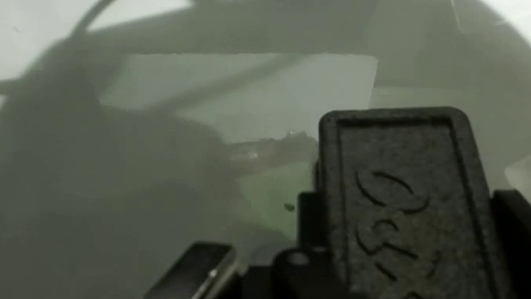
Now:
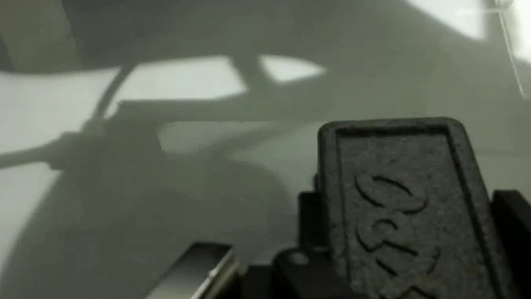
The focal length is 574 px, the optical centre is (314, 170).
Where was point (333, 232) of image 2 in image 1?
on the gripper
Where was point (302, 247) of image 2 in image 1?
on the gripper
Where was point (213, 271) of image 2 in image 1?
on the gripper
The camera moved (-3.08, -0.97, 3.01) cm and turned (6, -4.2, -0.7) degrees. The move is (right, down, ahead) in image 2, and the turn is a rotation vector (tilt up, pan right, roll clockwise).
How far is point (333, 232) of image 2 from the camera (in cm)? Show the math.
In image 1: it moves with the camera, so can't triangulate
Estimated depth ≈ 15.0 cm
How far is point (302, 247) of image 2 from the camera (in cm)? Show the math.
In image 1: it moves with the camera, so can't triangulate
Estimated depth ≈ 12.8 cm
